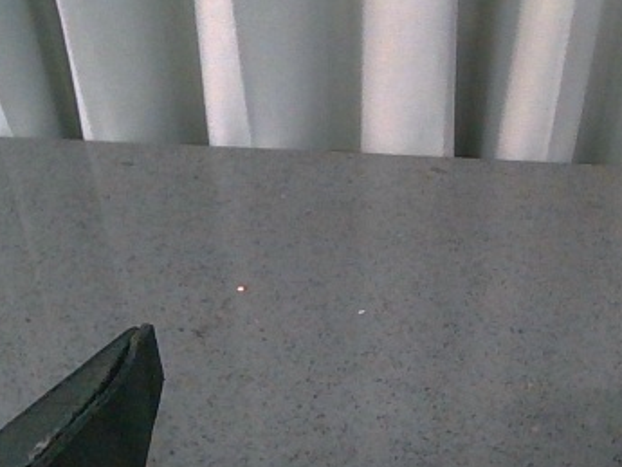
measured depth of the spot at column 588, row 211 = 58.7 cm.
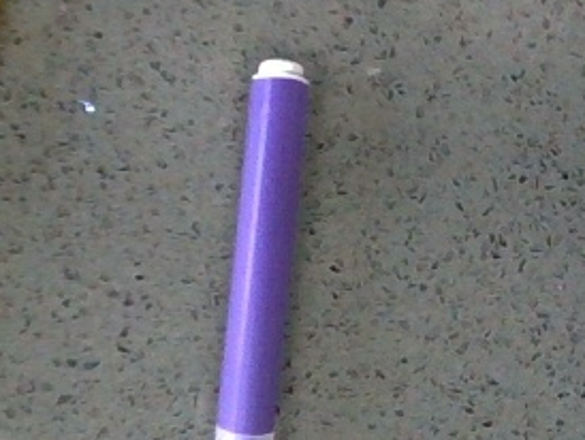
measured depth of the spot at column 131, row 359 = 23.1 cm.
